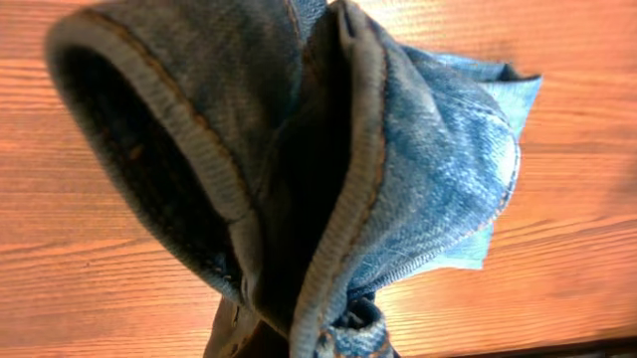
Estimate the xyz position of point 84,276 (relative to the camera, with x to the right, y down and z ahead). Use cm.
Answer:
(-23.5, 9.7, 32.0)

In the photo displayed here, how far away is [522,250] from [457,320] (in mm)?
121

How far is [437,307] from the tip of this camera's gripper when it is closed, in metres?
0.362

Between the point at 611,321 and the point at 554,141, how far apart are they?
0.318 meters

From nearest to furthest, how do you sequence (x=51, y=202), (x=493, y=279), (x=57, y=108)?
(x=57, y=108), (x=51, y=202), (x=493, y=279)

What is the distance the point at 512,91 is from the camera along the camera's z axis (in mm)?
304

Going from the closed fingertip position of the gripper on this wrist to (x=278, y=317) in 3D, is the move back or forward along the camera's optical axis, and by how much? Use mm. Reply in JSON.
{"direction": "back", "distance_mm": 27}

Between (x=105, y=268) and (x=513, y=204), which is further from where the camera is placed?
(x=513, y=204)

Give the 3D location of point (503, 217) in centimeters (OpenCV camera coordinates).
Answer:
(20.9, 4.3, 36.6)

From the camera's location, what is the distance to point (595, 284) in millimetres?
428

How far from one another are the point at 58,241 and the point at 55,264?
26 mm

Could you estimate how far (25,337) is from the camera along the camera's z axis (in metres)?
0.334

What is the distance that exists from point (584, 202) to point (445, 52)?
0.845ft

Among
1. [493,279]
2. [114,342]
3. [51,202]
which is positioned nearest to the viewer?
[51,202]

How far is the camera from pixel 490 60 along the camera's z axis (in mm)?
301

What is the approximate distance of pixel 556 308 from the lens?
43.3 cm

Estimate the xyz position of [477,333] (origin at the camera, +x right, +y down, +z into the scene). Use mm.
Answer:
(210, 205, 427)

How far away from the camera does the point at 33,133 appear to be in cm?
26.8

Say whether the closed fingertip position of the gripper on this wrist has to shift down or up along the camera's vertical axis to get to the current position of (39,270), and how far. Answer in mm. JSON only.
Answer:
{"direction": "down", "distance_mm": 55}

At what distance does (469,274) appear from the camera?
390 millimetres

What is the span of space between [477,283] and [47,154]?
1.542ft

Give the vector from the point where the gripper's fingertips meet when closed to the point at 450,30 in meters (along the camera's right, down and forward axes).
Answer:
(0.118, -0.167, 0.191)

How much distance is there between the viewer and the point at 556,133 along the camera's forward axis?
339 millimetres

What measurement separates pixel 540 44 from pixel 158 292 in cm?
45.3

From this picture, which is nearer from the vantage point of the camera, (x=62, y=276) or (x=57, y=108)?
(x=57, y=108)

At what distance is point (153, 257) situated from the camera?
0.322 meters

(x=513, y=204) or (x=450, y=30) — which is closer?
(x=450, y=30)
